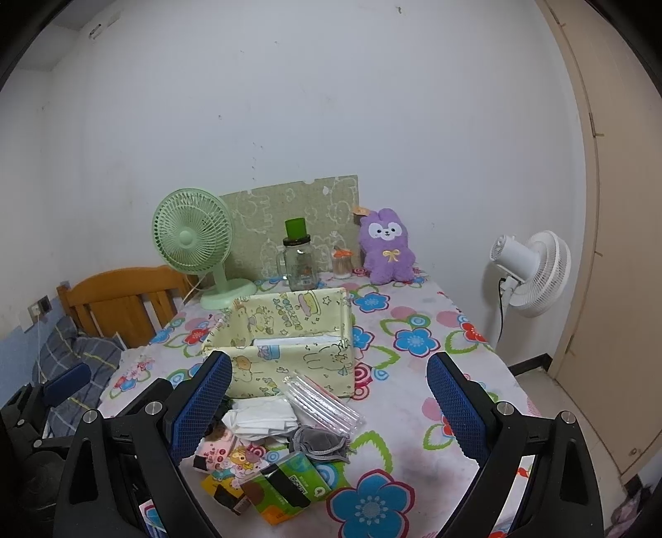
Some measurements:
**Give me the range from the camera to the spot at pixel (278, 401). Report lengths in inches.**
11.3

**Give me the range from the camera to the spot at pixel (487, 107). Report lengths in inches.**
22.8

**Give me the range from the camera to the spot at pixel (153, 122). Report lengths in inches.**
22.6

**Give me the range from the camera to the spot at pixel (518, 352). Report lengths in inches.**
37.9

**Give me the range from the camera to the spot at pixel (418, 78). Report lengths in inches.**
22.0

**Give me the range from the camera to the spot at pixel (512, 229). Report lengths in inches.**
29.2

